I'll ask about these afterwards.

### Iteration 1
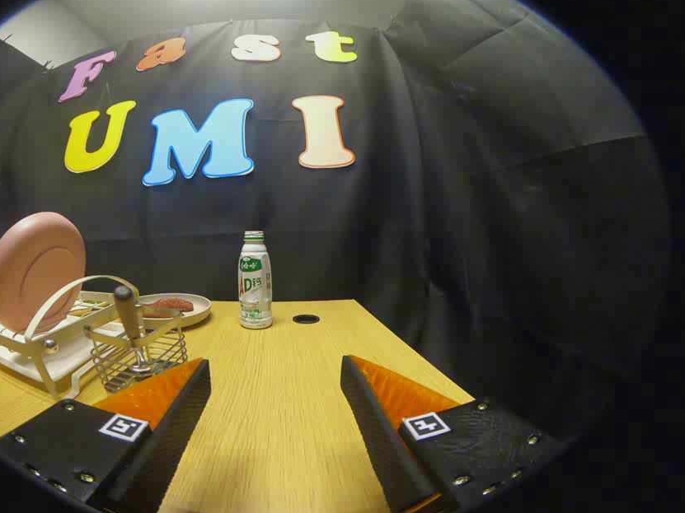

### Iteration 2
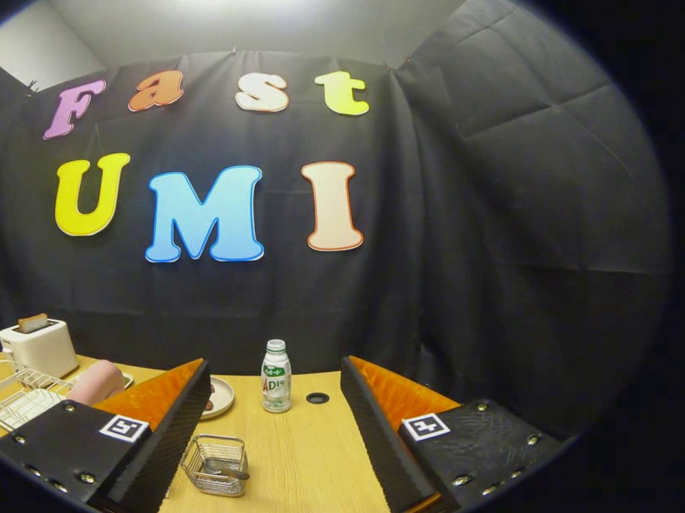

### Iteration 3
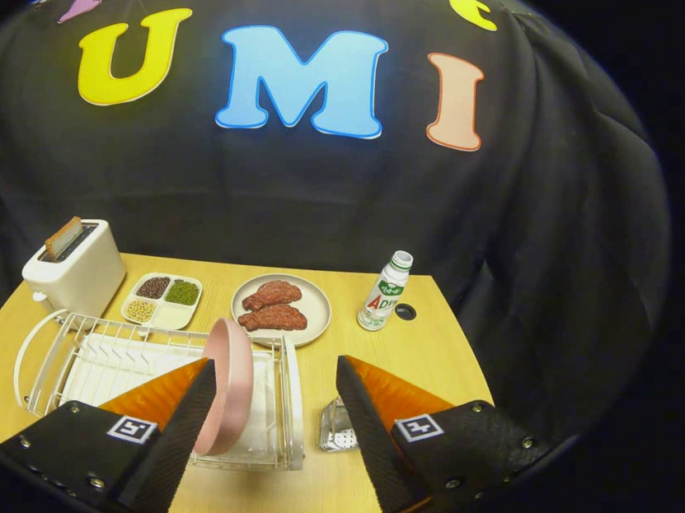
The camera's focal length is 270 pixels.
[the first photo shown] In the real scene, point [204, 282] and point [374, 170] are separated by 586 mm, point to point.
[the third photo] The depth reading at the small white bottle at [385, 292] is 477 mm.
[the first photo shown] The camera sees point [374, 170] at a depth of 732 mm.
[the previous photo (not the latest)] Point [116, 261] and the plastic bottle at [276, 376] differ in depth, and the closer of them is the plastic bottle at [276, 376].
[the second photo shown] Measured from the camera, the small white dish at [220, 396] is 484 mm away.
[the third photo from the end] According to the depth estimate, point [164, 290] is 623 mm from the camera.
